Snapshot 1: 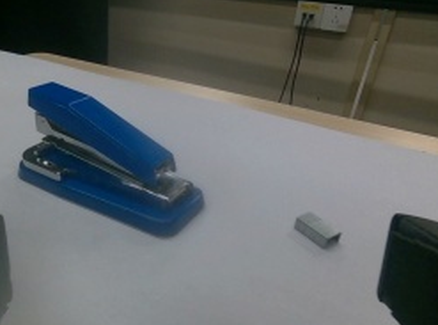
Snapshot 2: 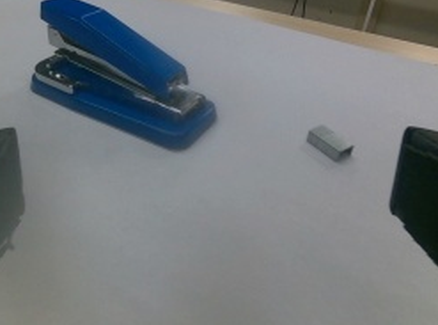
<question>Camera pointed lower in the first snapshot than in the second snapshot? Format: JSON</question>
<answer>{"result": "no"}</answer>
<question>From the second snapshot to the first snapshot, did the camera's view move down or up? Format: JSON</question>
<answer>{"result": "up"}</answer>
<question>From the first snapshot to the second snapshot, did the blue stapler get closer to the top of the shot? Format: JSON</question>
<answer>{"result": "yes"}</answer>
